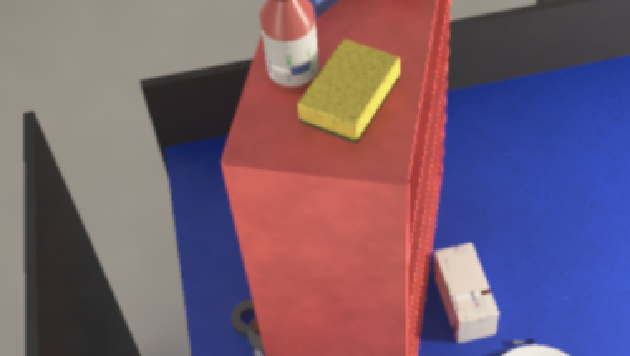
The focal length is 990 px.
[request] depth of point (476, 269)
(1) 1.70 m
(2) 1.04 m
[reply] (1) 1.70 m
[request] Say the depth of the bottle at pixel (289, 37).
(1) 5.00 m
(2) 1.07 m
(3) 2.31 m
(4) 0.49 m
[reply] (2) 1.07 m
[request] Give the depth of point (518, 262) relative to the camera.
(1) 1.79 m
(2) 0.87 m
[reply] (1) 1.79 m
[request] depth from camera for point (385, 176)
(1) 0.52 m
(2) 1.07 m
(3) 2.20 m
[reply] (2) 1.07 m
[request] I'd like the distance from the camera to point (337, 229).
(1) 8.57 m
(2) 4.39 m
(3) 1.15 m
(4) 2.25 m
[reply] (3) 1.15 m
